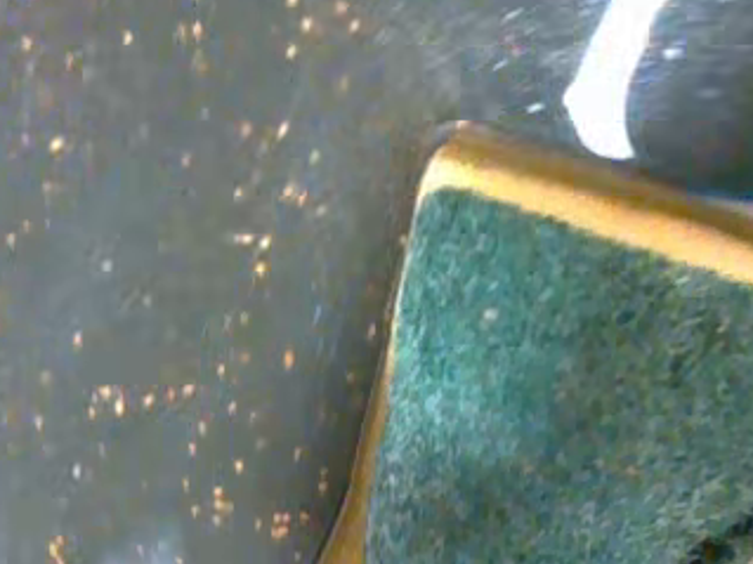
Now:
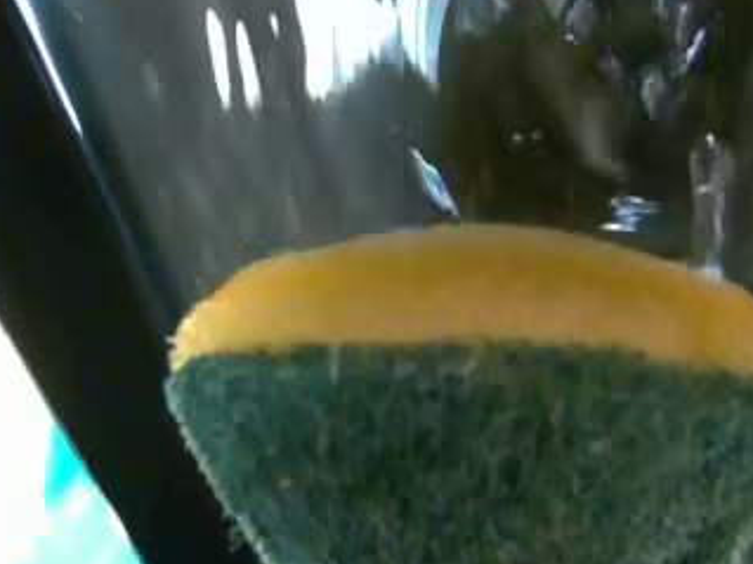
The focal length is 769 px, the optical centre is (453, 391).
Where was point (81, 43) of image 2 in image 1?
out of view
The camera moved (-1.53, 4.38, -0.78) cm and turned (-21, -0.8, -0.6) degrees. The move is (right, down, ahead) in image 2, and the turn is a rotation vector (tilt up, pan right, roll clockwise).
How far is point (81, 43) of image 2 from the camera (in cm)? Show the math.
Same point in image 1: out of view, so can't triangulate
Estimated depth: about 13.2 cm
